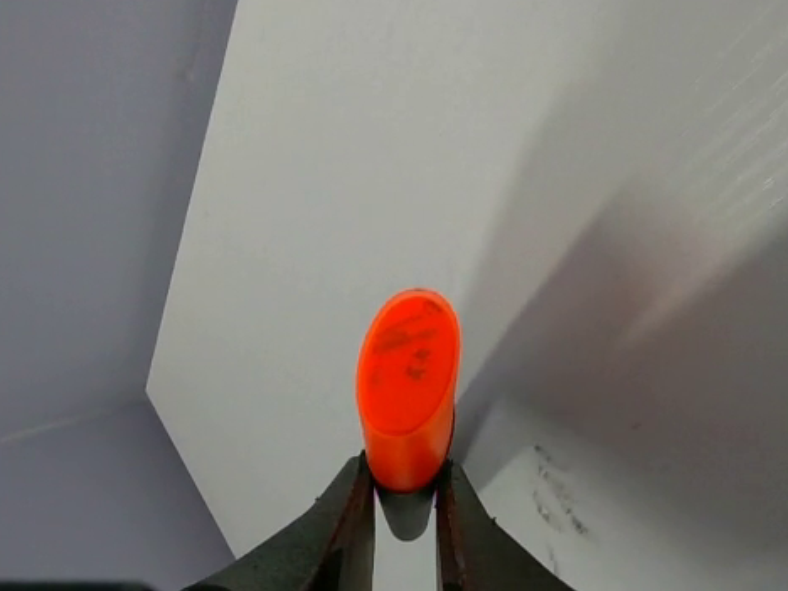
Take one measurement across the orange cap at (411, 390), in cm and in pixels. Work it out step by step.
Actual size ≈ 1.6 cm
Endpoints: (357, 390), (453, 390)
Size in the image = 453 − 357 = 96 px
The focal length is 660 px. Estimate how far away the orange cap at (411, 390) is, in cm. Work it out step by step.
Depth = focal length × actual size ÷ size in the image = 660 × 1.6 ÷ 96 = 11.0 cm
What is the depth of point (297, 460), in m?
0.269
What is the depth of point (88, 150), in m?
0.229
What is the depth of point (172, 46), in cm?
21.1
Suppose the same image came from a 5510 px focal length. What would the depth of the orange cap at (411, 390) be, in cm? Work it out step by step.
Depth = focal length × actual size ÷ size in the image = 5510 × 1.6 ÷ 96 = 91.8 cm
